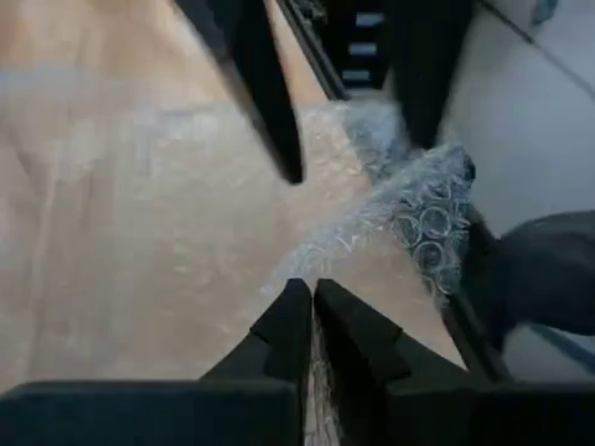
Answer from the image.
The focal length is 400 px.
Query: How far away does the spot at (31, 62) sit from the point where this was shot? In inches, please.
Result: Its depth is about 11.4 in.
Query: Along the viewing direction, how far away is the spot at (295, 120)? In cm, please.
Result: Somewhere near 11.6 cm.
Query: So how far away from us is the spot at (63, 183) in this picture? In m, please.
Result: 0.225 m.
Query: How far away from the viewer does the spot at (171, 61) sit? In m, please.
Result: It's roughly 0.318 m from the lens.
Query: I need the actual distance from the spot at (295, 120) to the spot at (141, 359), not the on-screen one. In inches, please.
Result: Estimated: 5.0 in.
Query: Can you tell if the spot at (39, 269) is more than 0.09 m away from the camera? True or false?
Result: True
